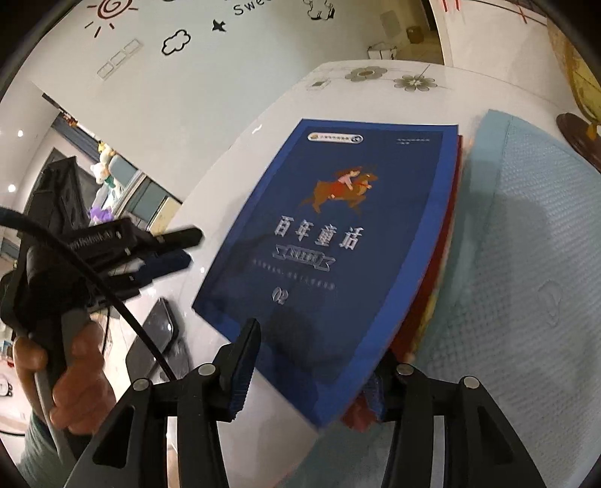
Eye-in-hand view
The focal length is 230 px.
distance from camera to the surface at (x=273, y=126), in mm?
359 mm.
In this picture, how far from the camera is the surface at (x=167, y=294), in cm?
30.4 cm.
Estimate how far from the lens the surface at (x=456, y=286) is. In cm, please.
14.4 cm.
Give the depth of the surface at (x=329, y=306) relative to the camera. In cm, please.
12.8 cm.
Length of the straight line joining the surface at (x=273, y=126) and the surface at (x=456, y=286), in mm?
379 mm.
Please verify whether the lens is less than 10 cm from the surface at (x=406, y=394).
Yes.
